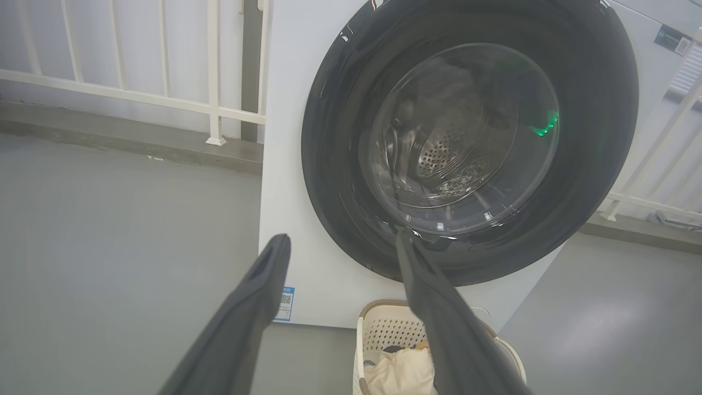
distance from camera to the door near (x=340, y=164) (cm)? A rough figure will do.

The door near (x=340, y=164) sits about 40 centimetres away.

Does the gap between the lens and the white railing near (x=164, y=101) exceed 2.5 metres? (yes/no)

No

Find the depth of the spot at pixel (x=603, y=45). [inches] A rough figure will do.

That's 12 inches.

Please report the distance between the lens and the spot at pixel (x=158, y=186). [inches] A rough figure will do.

Approximately 39 inches.

